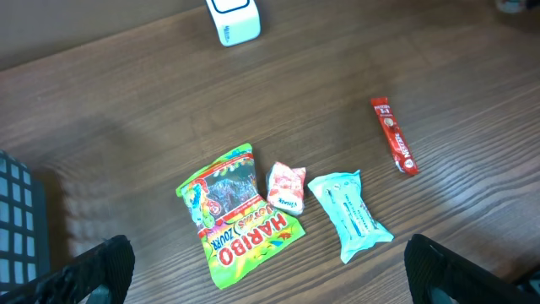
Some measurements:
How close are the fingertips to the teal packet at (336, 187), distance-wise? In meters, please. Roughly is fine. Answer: 0.32 meters
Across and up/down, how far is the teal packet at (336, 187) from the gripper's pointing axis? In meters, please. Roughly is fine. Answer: 0.10 meters right, then 0.15 meters down
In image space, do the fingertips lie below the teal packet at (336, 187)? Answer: yes
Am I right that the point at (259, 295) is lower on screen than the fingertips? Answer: yes
